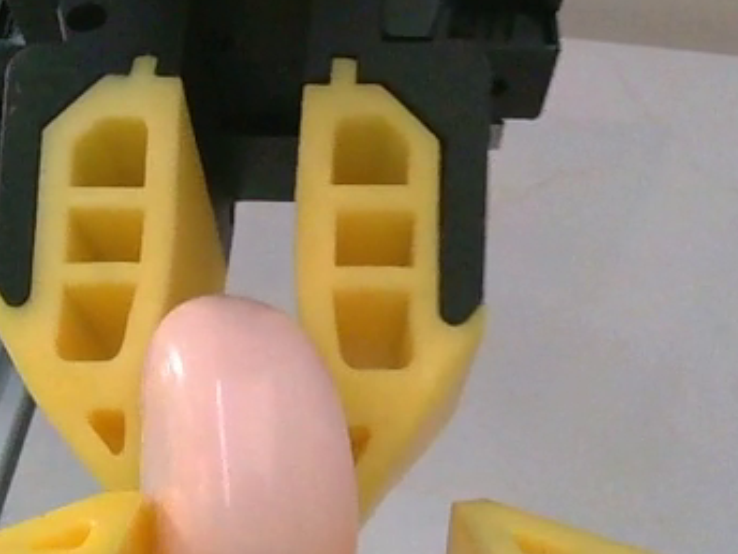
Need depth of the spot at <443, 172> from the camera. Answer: 116 millimeters
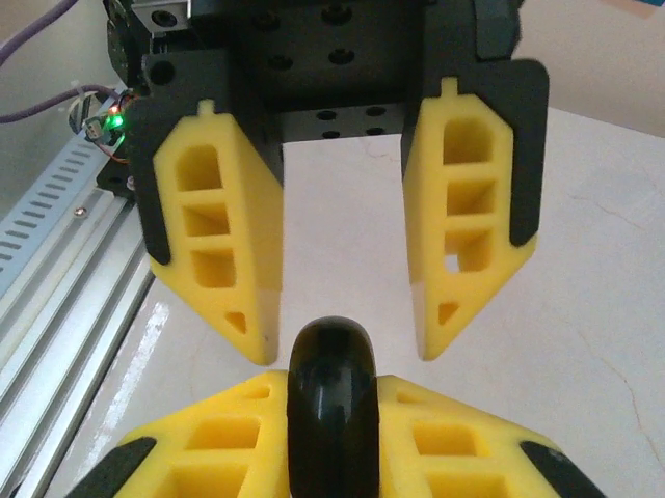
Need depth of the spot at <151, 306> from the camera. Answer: 314 millimeters
